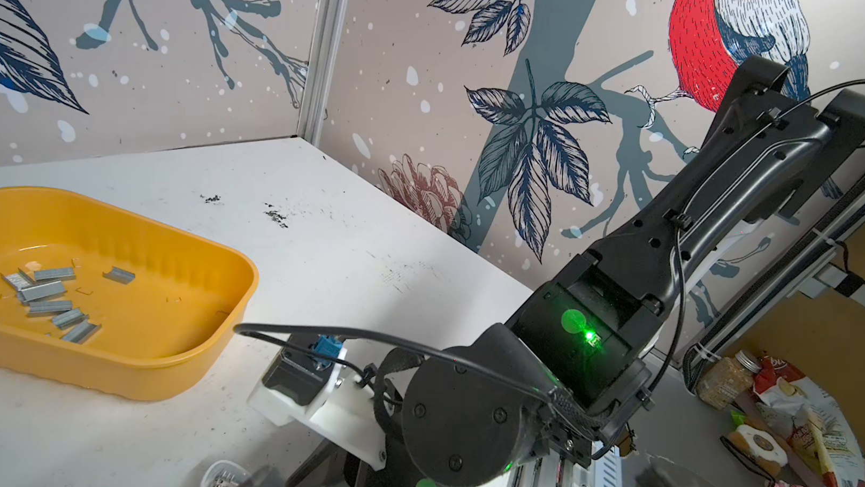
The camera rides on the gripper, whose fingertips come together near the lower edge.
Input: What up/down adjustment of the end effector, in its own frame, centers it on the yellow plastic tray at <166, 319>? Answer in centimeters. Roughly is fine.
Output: 12 centimeters down
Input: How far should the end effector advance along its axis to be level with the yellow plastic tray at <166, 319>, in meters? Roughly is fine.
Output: Approx. 0.26 meters
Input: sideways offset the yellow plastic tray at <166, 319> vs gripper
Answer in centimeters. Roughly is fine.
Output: 30 centimeters left
